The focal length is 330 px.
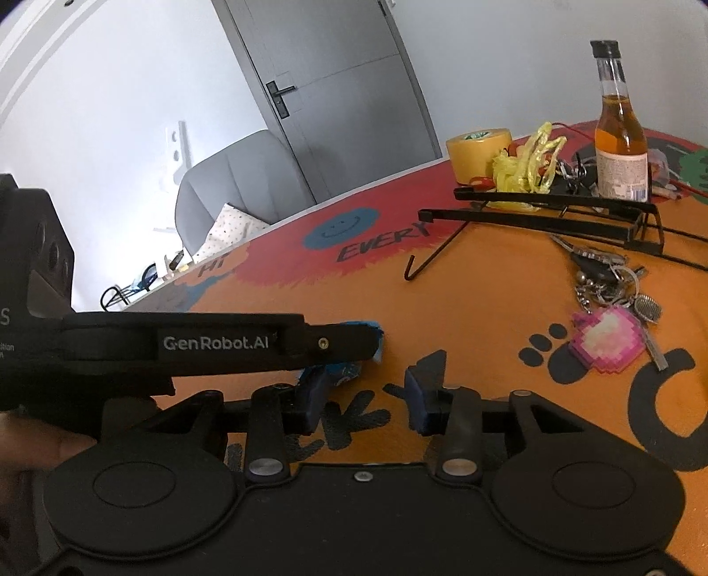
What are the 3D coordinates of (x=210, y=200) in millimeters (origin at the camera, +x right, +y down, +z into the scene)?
(-515, -311, 1002)

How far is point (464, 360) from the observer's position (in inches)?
6.61

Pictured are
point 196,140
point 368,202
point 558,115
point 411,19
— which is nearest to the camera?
point 368,202

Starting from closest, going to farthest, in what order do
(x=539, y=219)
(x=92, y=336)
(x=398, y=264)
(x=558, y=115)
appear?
(x=92, y=336), (x=539, y=219), (x=398, y=264), (x=558, y=115)

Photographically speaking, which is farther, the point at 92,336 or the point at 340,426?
the point at 340,426

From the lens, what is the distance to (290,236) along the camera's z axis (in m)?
0.422

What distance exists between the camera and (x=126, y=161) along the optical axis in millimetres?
1548

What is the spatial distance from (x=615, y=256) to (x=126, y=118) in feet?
7.448

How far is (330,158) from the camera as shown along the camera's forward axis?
1766 millimetres

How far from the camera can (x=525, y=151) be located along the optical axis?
0.816ft

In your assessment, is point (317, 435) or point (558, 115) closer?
point (317, 435)

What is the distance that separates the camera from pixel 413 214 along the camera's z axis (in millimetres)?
337

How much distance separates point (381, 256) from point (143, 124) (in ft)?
6.600

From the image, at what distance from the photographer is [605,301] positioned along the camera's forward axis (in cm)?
15.2

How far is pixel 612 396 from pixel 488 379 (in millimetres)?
64

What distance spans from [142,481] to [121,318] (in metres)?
0.047

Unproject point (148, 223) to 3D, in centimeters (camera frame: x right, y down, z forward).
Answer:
(-138.9, -44.1, 177.8)

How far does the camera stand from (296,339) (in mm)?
115

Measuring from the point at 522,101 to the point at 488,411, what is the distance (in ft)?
3.237

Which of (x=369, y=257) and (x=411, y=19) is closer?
(x=369, y=257)

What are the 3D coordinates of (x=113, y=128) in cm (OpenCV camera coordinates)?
(-155.0, -101.4, 141.4)

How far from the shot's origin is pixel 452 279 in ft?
0.743

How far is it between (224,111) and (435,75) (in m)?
1.140
